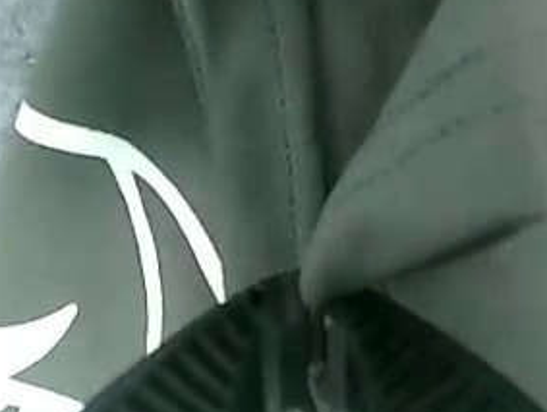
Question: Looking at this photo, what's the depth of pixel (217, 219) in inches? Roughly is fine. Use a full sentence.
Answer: The estimated depth of pixel (217, 219) from the camera is 6 inches.

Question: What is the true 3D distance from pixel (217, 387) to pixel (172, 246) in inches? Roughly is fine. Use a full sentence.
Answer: Measured in 3D, the distance from pixel (217, 387) to pixel (172, 246) is 2 inches.

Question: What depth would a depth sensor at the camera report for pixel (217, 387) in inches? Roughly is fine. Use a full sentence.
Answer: From the lens, pixel (217, 387) is about 4 inches away.

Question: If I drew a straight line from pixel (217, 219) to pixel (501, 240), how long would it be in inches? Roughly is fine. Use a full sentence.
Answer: From pixel (217, 219) to pixel (501, 240) it is 2 inches.

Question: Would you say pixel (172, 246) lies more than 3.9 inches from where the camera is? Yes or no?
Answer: Yes.

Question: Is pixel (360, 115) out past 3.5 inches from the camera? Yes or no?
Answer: Yes.

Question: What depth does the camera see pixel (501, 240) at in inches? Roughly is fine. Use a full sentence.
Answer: The distance from the camera to pixel (501, 240) is 5 inches.

